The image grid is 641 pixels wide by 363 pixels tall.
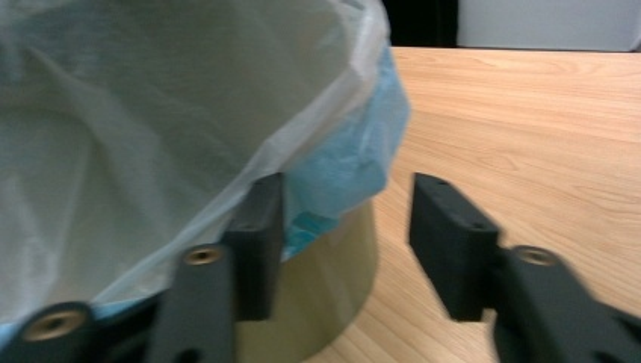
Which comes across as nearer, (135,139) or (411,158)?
(135,139)

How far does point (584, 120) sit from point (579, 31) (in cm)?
154.8

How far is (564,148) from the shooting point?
0.840 feet

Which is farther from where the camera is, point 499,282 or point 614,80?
point 614,80

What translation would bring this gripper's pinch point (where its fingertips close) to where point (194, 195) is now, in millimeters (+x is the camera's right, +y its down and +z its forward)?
(-71, -1, 50)

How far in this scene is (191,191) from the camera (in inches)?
6.36

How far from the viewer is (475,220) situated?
0.08 m

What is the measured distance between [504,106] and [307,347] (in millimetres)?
289

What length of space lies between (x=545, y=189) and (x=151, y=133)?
0.25 meters

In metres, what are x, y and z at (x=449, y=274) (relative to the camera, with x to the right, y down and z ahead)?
(0.032, 0.023, 0.081)

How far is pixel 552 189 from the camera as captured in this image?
0.753 ft

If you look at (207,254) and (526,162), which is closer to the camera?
(207,254)

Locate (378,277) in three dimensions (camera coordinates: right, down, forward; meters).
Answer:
(0.039, 0.063, 0.216)

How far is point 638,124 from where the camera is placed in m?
0.25

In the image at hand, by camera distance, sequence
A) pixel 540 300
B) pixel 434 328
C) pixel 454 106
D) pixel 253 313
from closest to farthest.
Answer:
pixel 540 300
pixel 253 313
pixel 434 328
pixel 454 106

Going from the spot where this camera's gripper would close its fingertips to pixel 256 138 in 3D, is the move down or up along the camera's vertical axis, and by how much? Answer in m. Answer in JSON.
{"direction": "up", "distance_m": 0.030}

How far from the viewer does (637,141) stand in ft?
0.79

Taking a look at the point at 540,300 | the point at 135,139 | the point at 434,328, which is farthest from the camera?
the point at 434,328

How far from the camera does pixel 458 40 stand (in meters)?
1.78

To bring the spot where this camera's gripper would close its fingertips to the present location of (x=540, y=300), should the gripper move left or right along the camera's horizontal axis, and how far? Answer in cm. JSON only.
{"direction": "right", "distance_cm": 3.0}

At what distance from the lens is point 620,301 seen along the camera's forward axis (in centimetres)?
16.5

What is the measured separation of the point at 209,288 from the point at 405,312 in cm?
15.9

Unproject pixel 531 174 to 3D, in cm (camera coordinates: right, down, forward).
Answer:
(16.0, -0.6, 24.6)

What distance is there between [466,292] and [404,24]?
5.259 ft

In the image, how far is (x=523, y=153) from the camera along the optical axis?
265 mm

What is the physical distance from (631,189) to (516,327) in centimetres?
22.2

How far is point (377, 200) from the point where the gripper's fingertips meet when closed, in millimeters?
166
